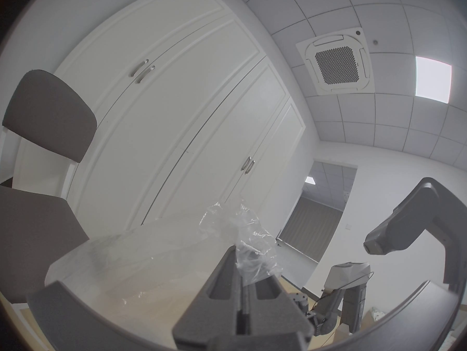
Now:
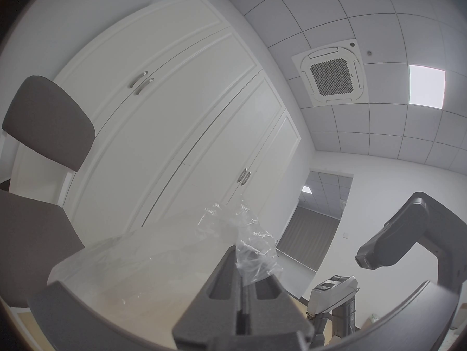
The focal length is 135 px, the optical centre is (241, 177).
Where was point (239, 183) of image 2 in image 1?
[243, 171]
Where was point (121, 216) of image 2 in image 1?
[125, 206]
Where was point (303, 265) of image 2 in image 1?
[305, 256]
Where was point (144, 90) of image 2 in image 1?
[145, 78]
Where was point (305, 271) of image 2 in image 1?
[307, 262]
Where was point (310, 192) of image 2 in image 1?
[314, 183]
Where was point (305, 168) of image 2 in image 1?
[309, 158]
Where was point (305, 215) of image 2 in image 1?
[308, 205]
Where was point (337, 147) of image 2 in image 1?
[342, 137]
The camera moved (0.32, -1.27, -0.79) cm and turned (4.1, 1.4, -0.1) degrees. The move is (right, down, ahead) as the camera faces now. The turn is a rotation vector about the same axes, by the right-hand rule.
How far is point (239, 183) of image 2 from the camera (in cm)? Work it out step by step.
In image 1: (243, 171)
Lens distortion: small
Corrected for the turn = (243, 171) rotated by (-4.1, -1.4, 0.1) degrees = (240, 181)
Parallax in y = 181 − 183 = -2 px, too small to triangulate
Depth ≈ 91.3 cm
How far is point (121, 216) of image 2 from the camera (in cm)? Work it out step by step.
In image 1: (125, 206)
Lens distortion: too large to triangulate
Depth ≈ 49.6 cm
